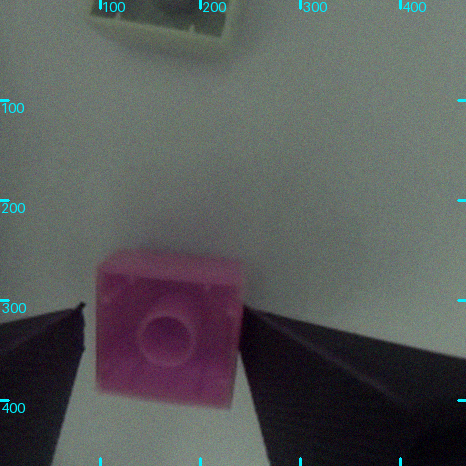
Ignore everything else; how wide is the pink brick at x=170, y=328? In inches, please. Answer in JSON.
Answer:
{"answer_in": 1.4}
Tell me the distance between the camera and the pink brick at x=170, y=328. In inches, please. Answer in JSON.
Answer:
{"answer_in": 4.5}
